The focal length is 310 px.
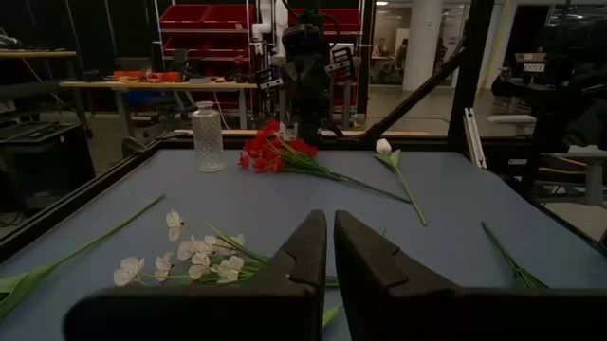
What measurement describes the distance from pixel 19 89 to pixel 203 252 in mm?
3865

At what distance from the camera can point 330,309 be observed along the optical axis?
0.960ft

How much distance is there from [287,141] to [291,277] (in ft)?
2.028

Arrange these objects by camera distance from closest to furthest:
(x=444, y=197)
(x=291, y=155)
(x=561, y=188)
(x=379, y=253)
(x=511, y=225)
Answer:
1. (x=379, y=253)
2. (x=511, y=225)
3. (x=444, y=197)
4. (x=291, y=155)
5. (x=561, y=188)

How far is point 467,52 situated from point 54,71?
4304 mm

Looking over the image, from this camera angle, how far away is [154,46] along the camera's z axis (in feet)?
12.522

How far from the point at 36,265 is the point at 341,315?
35.0 centimetres

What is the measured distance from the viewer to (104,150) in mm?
3276

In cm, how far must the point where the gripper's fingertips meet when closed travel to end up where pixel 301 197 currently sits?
40.8

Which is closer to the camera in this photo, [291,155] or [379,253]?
[379,253]

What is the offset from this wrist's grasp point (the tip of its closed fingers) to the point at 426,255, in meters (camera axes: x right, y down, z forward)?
(0.138, 0.081, 0.265)

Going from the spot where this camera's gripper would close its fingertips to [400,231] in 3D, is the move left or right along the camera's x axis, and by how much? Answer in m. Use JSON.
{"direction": "right", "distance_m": 0.121}

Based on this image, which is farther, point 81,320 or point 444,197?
point 444,197

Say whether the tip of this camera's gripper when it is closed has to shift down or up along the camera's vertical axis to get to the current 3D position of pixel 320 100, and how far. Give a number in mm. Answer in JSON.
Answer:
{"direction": "up", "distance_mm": 184}

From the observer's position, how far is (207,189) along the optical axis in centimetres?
53.8

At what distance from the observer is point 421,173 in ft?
2.024

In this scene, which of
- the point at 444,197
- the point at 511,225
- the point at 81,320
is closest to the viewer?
the point at 81,320

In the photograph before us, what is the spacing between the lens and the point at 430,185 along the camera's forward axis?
568mm

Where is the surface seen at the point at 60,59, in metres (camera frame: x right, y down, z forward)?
(-2.768, -1.290, 3.428)

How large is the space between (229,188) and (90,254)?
22.7 centimetres

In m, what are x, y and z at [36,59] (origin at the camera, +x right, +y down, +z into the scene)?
(-2.859, -1.215, 3.233)

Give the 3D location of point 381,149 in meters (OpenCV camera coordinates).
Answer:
(0.174, -0.055, 0.699)

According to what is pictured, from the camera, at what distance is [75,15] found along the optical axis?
145.52 inches

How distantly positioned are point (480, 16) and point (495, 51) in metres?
5.661

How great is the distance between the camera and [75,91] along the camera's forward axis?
3505 millimetres

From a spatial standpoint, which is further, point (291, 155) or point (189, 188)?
point (291, 155)

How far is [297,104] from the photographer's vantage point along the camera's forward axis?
701mm
